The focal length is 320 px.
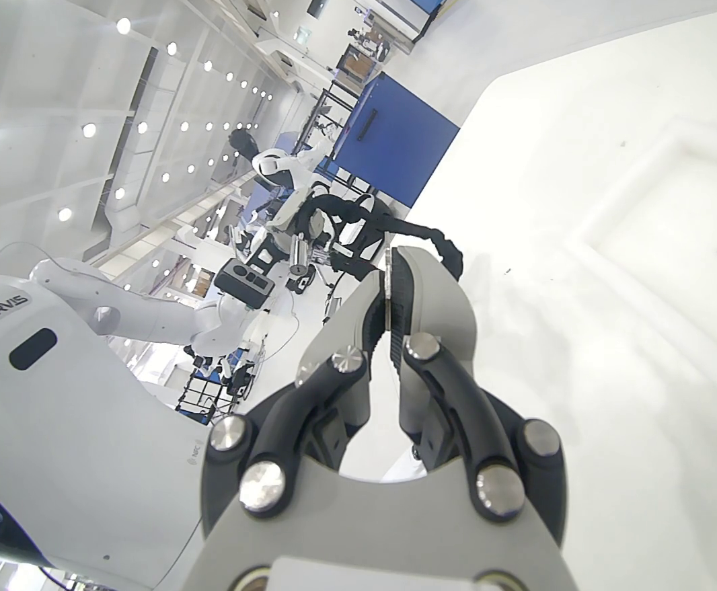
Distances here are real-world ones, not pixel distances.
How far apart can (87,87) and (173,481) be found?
537.6 cm

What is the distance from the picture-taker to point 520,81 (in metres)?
0.608

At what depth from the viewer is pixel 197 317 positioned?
2.196ft

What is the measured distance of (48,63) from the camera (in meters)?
3.093

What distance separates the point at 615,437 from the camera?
25.2 centimetres

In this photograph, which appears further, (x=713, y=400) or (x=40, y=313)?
(x=40, y=313)

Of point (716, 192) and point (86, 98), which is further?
point (86, 98)

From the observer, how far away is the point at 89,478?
14.76 inches

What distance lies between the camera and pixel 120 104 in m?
4.319

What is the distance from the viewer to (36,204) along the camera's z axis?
388.3cm

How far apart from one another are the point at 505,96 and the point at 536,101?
0.436 ft

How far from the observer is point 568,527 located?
0.255 meters

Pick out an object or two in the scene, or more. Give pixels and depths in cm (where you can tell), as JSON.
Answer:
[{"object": "cylinder", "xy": [300, 251], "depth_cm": 42.6}, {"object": "key", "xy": [387, 292]}]

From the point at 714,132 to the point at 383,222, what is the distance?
1.129 ft

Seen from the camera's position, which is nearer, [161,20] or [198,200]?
[161,20]

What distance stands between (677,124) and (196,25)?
6.924 metres

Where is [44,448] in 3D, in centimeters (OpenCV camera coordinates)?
(-35.2, 17.3, 35.7)

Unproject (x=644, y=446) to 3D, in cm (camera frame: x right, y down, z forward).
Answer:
(21.7, 11.6, 23.2)
